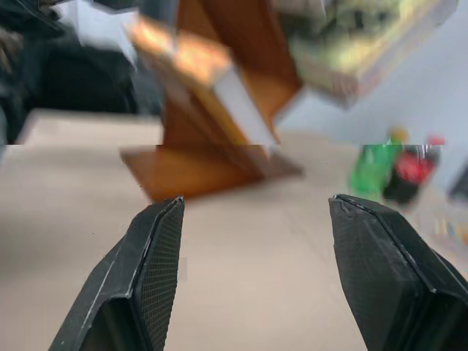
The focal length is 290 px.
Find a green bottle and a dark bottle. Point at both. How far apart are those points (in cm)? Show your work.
Green bottle: at (369, 175), depth ≈ 48.8 cm
Dark bottle: at (418, 160), depth ≈ 45.2 cm
Offset across the image ≈ 6.8 cm
Depth offset = 48.8 − 45.2 = 3.6 cm
Distance = √(offset across the image² + depth offset²) = √(6.8² + 3.6²) = 7.7 cm
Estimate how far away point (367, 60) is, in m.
0.310
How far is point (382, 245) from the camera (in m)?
0.067
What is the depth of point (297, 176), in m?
0.547
